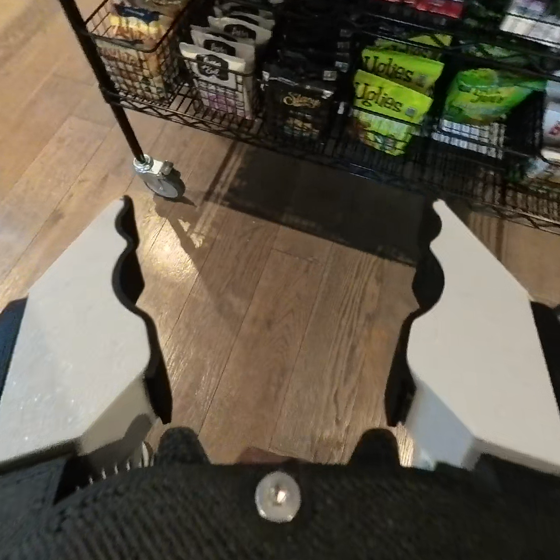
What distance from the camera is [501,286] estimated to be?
90 mm

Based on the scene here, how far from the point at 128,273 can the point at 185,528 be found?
0.06 m

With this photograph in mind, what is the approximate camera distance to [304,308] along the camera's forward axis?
3.579ft

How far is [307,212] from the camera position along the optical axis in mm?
1190

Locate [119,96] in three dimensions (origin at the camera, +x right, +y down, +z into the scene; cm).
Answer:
(-35.3, -40.9, 80.1)

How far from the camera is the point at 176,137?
126.7 cm

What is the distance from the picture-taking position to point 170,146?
125.3cm

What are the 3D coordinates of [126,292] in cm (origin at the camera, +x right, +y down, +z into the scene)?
(-3.6, 0.2, 9.3)

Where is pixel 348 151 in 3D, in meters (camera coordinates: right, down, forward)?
(0.143, -0.273, 0.774)

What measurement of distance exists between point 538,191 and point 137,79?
786mm

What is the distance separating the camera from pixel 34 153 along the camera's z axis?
1224mm

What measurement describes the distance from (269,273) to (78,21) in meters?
0.73

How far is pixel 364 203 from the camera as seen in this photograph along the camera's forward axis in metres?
1.21

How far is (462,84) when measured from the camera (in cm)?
63.2

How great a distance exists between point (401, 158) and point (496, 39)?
1.035ft

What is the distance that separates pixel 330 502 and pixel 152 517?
2.2cm

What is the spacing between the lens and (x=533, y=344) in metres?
0.08
